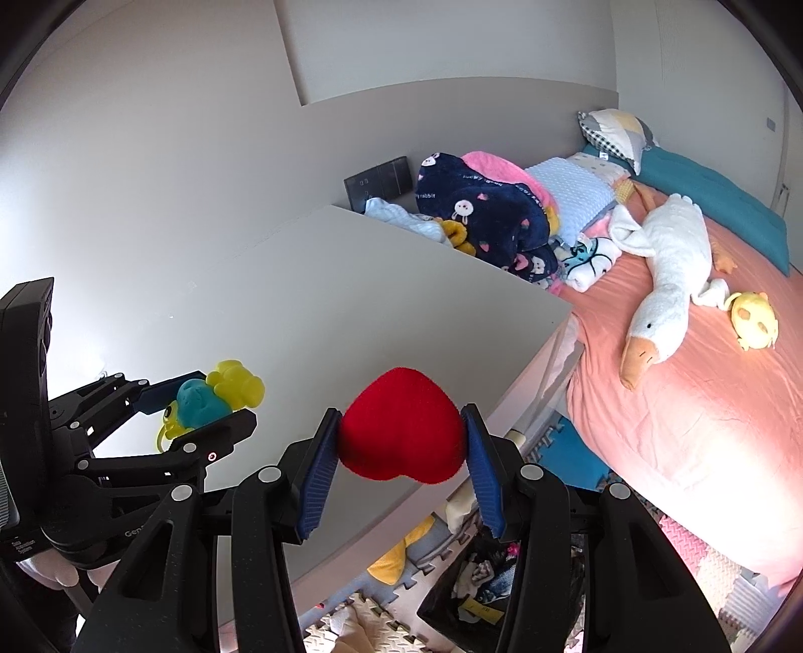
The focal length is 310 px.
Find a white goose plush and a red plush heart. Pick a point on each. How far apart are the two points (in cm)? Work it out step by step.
White goose plush: pixel (663, 282), depth ≈ 55.1 cm
Red plush heart: pixel (402, 432), depth ≈ 10.4 cm
Gap in the image plane ≈ 67.3 cm
Depth gap = 55.1 - 10.4 = 44.7 cm
Straight-line distance = sqrt(gap in the image plane^2 + depth gap^2) = sqrt(67.3^2 + 44.7^2) = 80.8 cm
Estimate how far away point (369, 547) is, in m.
0.229
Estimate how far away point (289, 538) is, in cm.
6.2
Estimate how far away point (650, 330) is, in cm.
48.6
